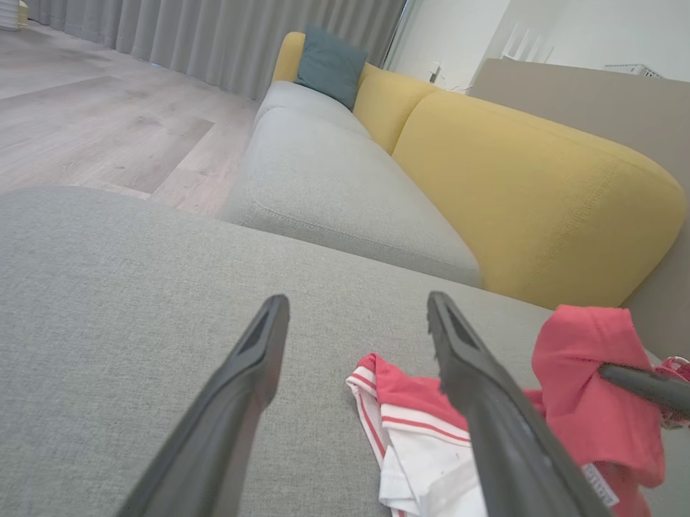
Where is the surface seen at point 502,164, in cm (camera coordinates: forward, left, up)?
(89.7, -40.3, 24.3)

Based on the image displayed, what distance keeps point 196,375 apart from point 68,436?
75mm

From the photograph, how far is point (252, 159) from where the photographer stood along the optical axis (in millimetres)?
856

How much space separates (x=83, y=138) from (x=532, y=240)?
1.61 metres

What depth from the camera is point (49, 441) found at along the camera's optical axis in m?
0.18

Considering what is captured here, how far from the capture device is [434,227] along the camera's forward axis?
0.82 m

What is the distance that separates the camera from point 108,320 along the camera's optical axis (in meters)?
0.25

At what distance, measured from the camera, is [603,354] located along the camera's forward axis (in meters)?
0.19

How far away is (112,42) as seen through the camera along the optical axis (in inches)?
120.93

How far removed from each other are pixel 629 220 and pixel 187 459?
2.799 ft

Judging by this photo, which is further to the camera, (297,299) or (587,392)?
(297,299)

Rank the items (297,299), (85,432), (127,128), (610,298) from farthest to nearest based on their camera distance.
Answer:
(127,128)
(610,298)
(297,299)
(85,432)

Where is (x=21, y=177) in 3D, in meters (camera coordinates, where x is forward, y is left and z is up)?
(1.004, 0.928, 0.233)

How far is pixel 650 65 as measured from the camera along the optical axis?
46.24 inches

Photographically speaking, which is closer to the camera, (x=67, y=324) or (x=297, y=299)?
(x=67, y=324)

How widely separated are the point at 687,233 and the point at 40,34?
3.93 meters

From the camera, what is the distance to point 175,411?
21.4 centimetres
